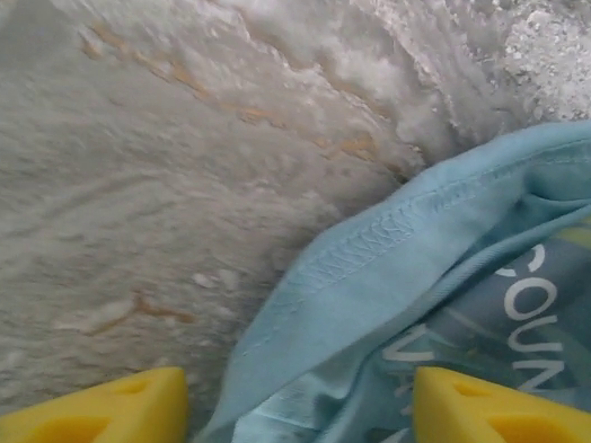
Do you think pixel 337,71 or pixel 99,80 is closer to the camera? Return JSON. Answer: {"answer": "pixel 99,80"}
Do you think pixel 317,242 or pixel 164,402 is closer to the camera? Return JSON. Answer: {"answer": "pixel 164,402"}
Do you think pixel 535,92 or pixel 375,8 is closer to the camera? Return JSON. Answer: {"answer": "pixel 375,8"}
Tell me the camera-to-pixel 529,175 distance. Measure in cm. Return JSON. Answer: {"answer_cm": 11.4}
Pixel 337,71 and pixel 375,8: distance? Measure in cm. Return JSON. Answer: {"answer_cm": 1.9}
